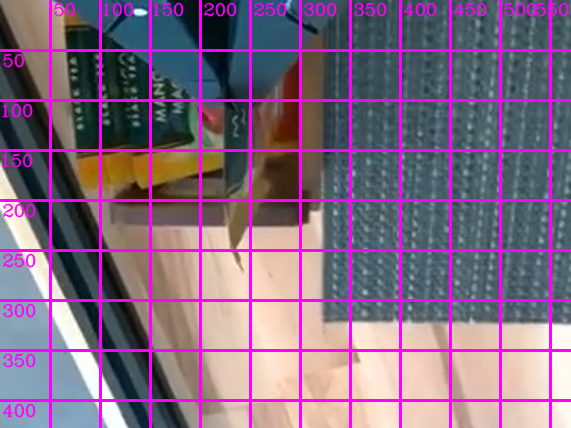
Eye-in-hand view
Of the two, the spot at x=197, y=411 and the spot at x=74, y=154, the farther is the spot at x=197, y=411.
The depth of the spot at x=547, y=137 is 253mm.
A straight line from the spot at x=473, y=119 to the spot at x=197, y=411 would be 199mm long.
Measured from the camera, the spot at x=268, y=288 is 286mm away.
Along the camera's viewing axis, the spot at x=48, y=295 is 296mm out.
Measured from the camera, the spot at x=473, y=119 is 252mm away.
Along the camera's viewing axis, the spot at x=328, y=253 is 278mm out.
